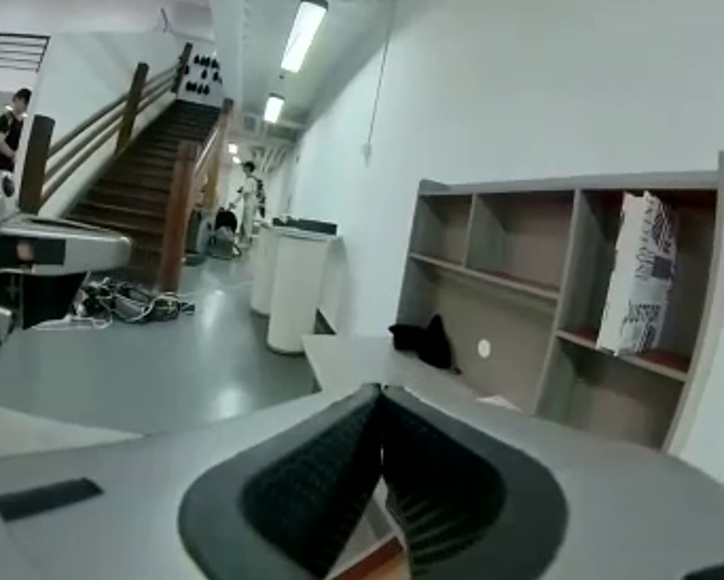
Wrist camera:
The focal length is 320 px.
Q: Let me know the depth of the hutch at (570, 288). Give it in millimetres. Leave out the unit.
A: 548
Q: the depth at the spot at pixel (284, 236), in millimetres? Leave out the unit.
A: 1880
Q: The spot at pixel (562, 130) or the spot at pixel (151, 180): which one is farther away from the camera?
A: spot at pixel (151, 180)
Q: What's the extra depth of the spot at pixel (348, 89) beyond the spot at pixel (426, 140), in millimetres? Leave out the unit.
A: 1270
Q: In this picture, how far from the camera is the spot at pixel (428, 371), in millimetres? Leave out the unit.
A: 992
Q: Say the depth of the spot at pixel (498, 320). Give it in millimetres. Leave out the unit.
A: 870
